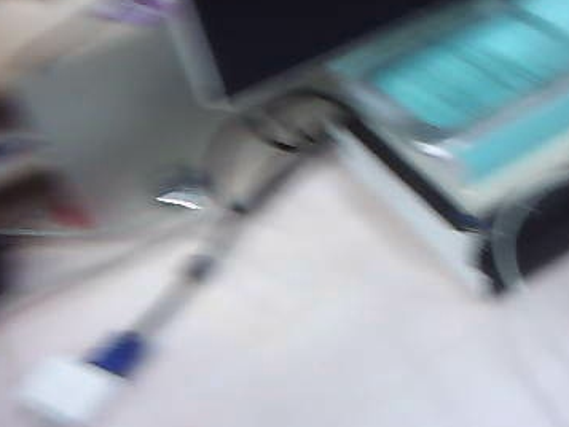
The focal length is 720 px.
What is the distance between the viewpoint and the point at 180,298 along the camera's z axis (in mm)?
591

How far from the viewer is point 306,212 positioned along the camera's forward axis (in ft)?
2.078

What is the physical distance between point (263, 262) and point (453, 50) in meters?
0.237

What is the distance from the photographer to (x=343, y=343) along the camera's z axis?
520 mm

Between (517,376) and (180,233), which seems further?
(180,233)

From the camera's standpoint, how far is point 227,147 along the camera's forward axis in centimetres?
67.9

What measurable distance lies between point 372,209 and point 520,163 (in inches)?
5.78

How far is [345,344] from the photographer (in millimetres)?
519

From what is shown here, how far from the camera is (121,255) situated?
64.2 centimetres

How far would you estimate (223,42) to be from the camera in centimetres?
42.4

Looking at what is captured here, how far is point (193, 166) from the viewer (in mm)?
675

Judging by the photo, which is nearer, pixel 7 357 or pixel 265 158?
pixel 7 357

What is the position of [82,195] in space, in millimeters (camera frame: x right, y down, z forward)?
(-171, -16, 646)

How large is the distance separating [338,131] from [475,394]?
26.7 cm

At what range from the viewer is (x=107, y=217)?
0.669 metres

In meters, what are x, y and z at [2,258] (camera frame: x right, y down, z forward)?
(-0.230, 0.037, 0.636)

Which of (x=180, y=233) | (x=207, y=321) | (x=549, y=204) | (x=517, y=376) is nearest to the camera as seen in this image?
(x=517, y=376)

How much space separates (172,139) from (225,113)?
0.051 metres

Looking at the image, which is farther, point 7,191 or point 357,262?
point 7,191

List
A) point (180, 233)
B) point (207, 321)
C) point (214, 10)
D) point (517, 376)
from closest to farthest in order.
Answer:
point (214, 10) < point (517, 376) < point (207, 321) < point (180, 233)

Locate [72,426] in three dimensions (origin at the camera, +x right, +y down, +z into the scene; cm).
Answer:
(-14.0, 14.2, 51.7)

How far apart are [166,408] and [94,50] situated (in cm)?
27.5

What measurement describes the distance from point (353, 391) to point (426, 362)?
0.053m
